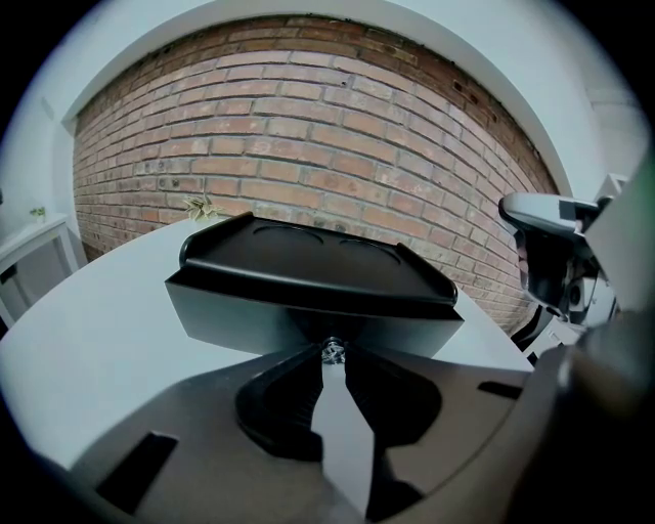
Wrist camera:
Prompt: Which is the closer of the two, the spot at (307,317) or the spot at (451,244)?
Response: spot at (307,317)

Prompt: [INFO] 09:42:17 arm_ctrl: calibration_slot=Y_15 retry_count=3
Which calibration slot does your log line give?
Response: The log line gives calibration slot Y_15.

Prompt: How far apart are the spot at (356,129) and the spot at (262,253) in real space, point to point? Give it in mm. Just the number.
Response: 407

Prompt: Calculate the distance from the spot at (307,317) to the spot at (404,202). Give it in mm. Just the number.
Response: 438

Prompt: Determine whether the spot at (356,129) or the spot at (262,253) is closer to the camera.
Response: spot at (262,253)

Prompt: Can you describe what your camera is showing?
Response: I see a black and silver box-like object on a white table in front of my gripper, with an arched wall behind it and some equipment off to the right.

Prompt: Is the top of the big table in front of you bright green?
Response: No, the top of the big table is white.

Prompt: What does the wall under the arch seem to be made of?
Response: It seems to be made of bricks.

